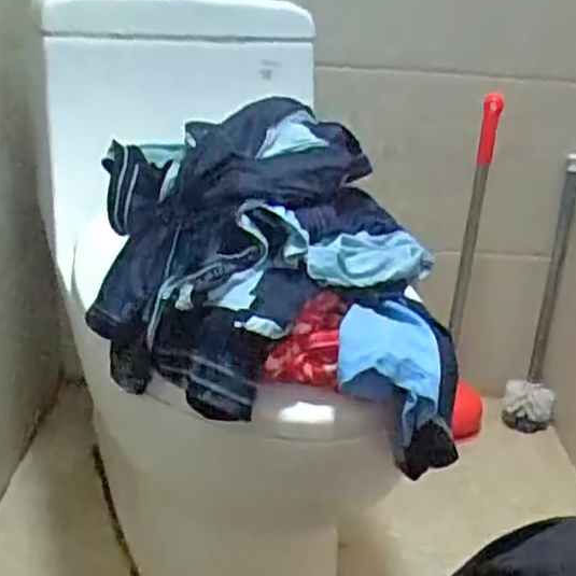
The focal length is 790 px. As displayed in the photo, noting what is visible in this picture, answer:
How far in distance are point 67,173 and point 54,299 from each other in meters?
0.310

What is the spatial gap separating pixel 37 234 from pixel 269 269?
55.3 cm

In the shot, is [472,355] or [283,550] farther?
[472,355]

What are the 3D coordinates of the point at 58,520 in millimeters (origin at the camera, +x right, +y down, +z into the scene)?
(-297, 301, 1037)

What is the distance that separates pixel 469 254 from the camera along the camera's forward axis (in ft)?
4.117

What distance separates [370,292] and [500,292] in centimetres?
72.4

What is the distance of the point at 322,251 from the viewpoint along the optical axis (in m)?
0.636

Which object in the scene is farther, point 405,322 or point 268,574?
point 268,574

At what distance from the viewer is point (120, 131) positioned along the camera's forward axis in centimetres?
124.9

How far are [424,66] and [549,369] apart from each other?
55.0cm

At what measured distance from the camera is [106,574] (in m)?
1.021

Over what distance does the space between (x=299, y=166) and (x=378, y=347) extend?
6.85 inches

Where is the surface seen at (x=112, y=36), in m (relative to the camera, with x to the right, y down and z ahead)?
(-0.216, -0.310, 0.976)

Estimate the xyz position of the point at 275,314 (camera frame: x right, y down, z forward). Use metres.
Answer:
(-0.010, 0.021, 0.609)

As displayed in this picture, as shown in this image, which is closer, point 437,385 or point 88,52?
point 437,385

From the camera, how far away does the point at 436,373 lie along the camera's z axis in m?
0.617

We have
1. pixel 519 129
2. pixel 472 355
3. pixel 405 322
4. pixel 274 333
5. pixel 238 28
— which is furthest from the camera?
pixel 472 355

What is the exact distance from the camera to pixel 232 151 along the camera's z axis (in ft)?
2.145

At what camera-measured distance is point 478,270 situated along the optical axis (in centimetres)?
129.2

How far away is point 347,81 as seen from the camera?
1.290m

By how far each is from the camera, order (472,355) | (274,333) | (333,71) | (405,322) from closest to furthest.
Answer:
(274,333) → (405,322) → (333,71) → (472,355)

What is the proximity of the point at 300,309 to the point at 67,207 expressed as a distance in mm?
870

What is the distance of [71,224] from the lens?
1.395 meters
